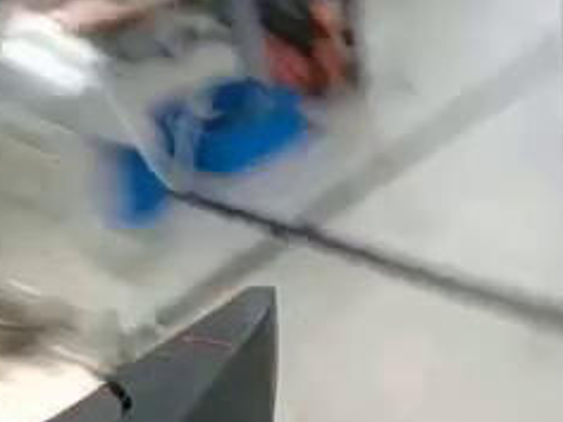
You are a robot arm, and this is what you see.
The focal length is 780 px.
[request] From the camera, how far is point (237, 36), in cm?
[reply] That's 331.6 centimetres.
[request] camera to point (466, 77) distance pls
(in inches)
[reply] Approximately 134.9 inches.
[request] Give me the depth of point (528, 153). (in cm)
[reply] Approximately 267.9 centimetres.
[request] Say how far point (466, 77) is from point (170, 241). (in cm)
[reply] Close to 159.0 centimetres.
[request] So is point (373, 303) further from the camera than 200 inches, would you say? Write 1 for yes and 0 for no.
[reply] 0
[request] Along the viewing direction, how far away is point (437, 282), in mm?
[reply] Approximately 2135 millimetres.
